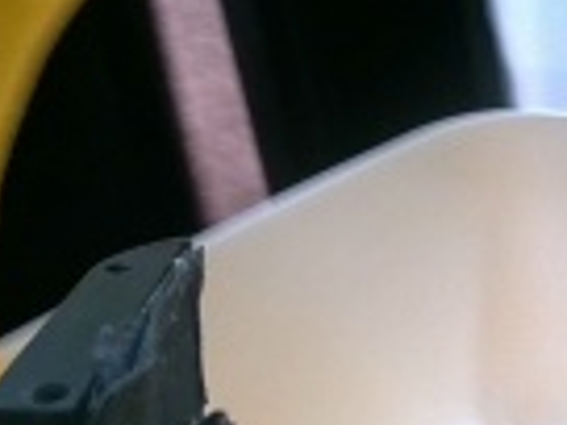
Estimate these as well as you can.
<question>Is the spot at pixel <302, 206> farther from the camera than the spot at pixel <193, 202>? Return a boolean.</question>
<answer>False</answer>
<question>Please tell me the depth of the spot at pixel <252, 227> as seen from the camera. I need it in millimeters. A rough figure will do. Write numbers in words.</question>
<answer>Three hundred nine millimetres</answer>
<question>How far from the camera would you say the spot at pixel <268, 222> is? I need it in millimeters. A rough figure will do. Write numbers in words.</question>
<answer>Three hundred twelve millimetres</answer>
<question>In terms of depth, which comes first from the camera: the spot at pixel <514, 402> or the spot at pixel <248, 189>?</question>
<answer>The spot at pixel <514, 402></answer>
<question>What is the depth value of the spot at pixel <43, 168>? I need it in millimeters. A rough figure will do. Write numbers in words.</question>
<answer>One thousand three hundred eighty-six millimetres</answer>
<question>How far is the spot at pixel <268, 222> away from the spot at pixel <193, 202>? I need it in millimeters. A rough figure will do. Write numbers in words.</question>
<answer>One thousand two hundred eighty-four millimetres</answer>
